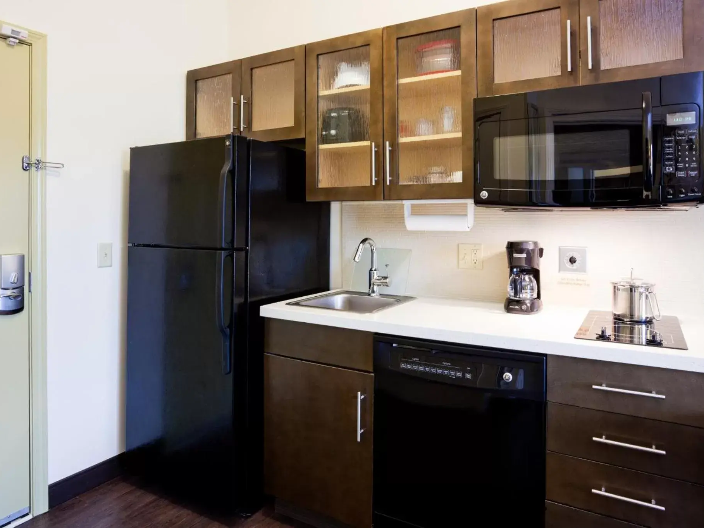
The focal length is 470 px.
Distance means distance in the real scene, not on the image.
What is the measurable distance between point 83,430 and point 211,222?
1.16m

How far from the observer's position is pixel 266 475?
1976 millimetres

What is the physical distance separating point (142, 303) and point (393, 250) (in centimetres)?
121

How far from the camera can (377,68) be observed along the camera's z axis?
76.2 inches

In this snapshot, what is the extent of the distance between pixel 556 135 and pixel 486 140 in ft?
0.77

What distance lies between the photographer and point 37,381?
1.96 metres

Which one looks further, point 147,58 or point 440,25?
point 147,58

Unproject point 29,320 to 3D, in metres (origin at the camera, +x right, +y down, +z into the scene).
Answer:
(-1.32, 0.23, 1.93)

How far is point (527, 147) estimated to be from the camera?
1.60 metres

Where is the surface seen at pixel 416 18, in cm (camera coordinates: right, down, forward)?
(31, -117, 220)

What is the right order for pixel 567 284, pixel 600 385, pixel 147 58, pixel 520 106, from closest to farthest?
pixel 600 385 → pixel 520 106 → pixel 567 284 → pixel 147 58

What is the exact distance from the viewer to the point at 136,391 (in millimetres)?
2198

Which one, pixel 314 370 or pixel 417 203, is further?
pixel 417 203

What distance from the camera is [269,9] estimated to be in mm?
2648

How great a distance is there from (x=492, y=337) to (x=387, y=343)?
1.24 feet

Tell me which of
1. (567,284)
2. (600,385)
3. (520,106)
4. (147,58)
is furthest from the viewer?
(147,58)

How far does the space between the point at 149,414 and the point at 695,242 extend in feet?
7.77

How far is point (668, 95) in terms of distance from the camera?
137cm

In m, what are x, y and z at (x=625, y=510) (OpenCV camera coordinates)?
(0.76, 0.69, 1.28)

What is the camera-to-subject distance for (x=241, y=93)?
235cm

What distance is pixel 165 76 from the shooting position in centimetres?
245

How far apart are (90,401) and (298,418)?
3.41 ft

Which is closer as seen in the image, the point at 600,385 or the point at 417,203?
the point at 600,385
